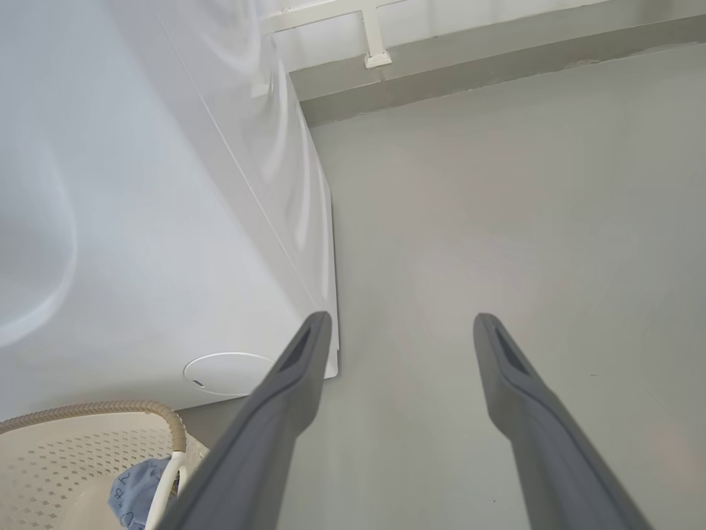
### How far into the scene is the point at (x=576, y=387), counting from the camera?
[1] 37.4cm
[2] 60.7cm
1

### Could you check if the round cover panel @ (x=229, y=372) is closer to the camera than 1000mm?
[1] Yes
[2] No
1

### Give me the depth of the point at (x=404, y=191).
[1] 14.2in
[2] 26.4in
2

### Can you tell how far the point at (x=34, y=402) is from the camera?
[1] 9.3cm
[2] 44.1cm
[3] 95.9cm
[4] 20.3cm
2

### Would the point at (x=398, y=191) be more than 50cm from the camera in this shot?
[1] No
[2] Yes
2

